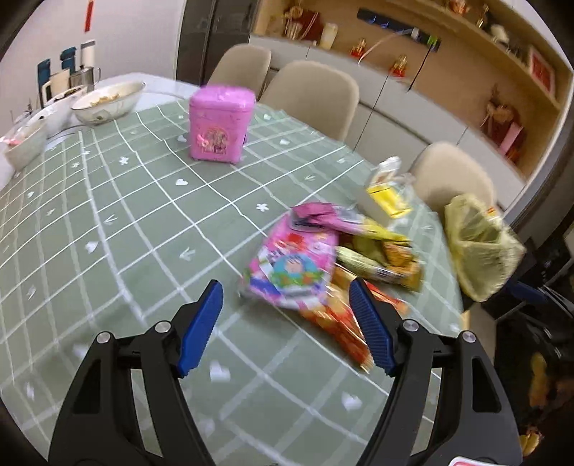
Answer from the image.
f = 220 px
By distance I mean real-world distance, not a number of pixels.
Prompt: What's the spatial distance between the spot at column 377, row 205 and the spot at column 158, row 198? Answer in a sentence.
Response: In the real scene, the spot at column 377, row 205 and the spot at column 158, row 198 are separated by 27.1 cm, point to point.

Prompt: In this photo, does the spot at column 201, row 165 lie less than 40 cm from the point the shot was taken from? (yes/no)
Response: Yes.

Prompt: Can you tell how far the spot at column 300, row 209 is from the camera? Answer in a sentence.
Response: The spot at column 300, row 209 sits 22.1 cm from the camera.

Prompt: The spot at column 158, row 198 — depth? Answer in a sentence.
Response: Along the camera's viewing axis, the spot at column 158, row 198 is 21.8 cm out.

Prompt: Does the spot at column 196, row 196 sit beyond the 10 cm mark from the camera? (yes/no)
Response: Yes.

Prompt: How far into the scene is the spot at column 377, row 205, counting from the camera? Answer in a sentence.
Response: The camera sees the spot at column 377, row 205 at a depth of 27.4 cm.

